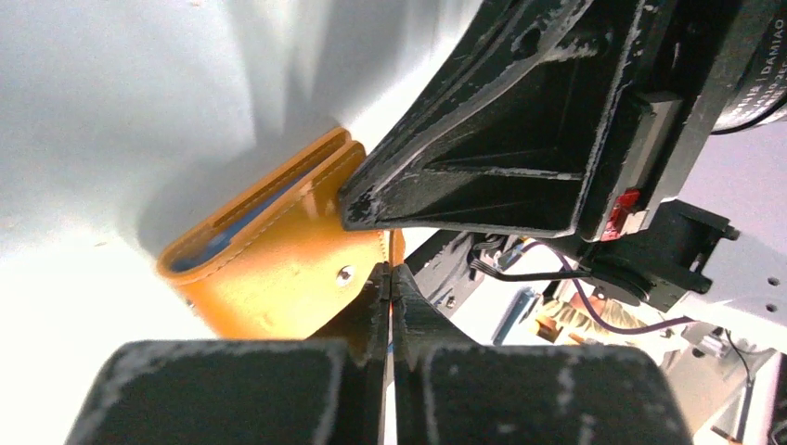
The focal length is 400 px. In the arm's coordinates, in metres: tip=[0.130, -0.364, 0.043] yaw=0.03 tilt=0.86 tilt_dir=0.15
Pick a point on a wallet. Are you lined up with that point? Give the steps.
Wallet: pixel (266, 268)
Going straight down, the gripper lands at: (326, 229)
Error right in the picture ≈ -0.035 m
Error up in the picture ≈ 0.020 m (as if seen from straight overhead; perspective puts the point's pixel below the landing spot)
Picture right, in the arm's axes = (cos(yaw), sin(yaw)) = (cos(0.03), sin(0.03)) = (1.000, 0.030)
Picture up, in the arm's axes = (-sin(yaw), cos(yaw)) = (-0.030, 1.000)
Move = error right × picture right + error up × picture up = -0.035 × (1.000, 0.030) + 0.020 × (-0.030, 1.000) = (-0.036, 0.019) m
Goal = tip + move = (0.130, -0.364) + (-0.036, 0.019) = (0.094, -0.345) m
Distance to move = √((-0.036)² + 0.019²) = 0.041 m
Lined up (within 0.02 m)? 0.041 ≥ 0.02, so no
